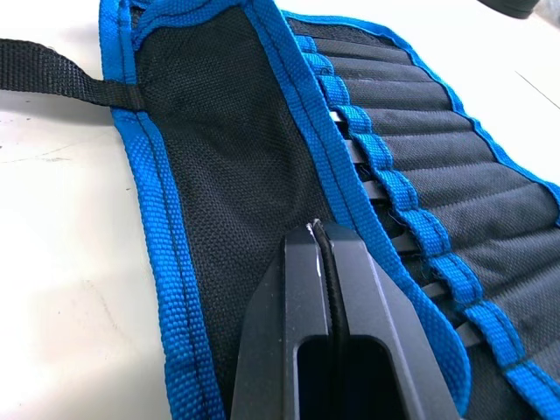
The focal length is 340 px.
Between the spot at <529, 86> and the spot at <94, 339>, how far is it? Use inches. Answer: 13.3in
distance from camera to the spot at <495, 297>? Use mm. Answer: 103mm
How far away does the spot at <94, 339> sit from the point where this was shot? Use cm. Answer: 8.0cm
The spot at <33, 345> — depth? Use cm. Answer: 7.6cm
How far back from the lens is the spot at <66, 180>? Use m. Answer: 0.101m
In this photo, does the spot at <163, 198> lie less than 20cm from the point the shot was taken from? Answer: yes
